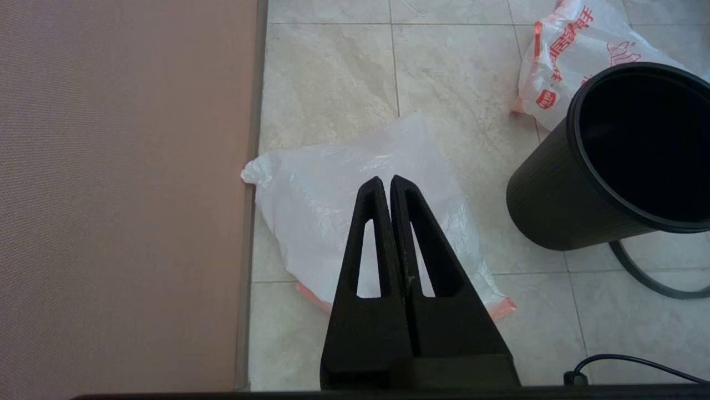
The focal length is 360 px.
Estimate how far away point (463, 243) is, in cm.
64.7
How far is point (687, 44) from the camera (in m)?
0.864
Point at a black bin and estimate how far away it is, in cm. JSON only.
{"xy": [592, 203], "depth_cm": 47.9}
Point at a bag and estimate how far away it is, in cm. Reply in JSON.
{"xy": [585, 42], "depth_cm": 68.4}
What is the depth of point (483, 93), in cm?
84.3
